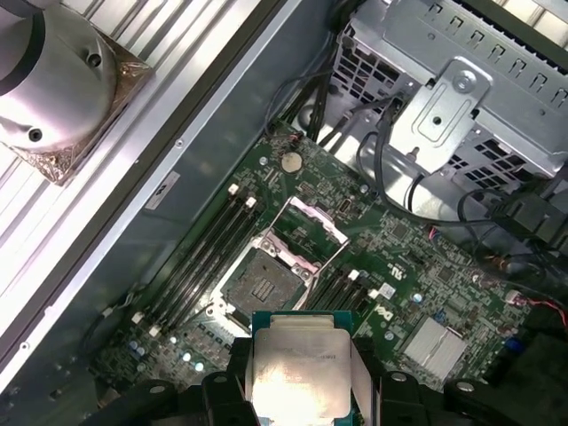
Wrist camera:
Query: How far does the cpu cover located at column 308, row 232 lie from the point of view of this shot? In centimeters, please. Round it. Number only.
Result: 34
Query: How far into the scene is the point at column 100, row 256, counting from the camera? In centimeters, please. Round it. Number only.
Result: 19
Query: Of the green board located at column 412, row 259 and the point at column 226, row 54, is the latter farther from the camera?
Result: No.
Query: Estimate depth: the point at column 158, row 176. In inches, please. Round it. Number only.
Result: 8
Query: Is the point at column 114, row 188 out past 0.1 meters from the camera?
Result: Yes.
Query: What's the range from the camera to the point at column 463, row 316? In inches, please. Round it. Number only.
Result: 13
